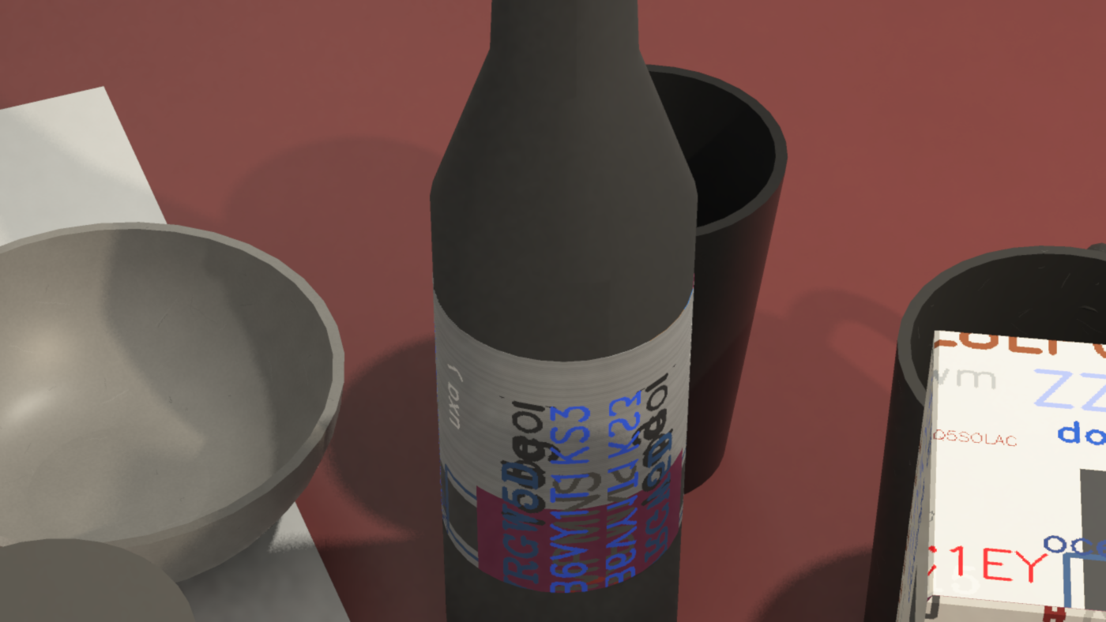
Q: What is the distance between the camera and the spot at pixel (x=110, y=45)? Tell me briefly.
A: Its depth is about 85.8 cm.
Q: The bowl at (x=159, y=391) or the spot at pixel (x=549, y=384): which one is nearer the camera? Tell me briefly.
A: The spot at pixel (x=549, y=384) is closer to the camera.
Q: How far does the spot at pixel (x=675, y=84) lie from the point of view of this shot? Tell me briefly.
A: Approximately 67.5 cm.
